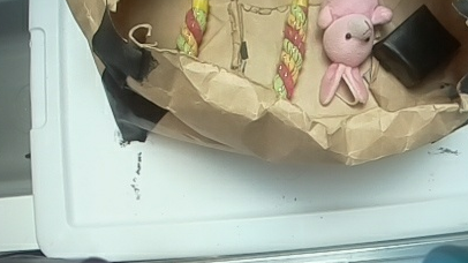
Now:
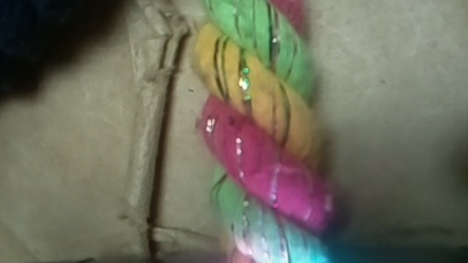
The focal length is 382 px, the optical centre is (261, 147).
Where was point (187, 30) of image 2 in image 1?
out of view
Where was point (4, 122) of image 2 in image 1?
out of view
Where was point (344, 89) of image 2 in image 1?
out of view
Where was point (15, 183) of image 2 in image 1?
out of view
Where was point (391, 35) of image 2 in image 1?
out of view
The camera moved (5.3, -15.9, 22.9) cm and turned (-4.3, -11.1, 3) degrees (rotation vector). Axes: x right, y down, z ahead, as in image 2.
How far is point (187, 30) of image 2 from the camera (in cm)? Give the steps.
In image 1: out of view, so can't triangulate
Depth ≈ 6.8 cm
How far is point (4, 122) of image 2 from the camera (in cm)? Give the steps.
In image 1: out of view, so can't triangulate
Depth ≈ 7.7 cm
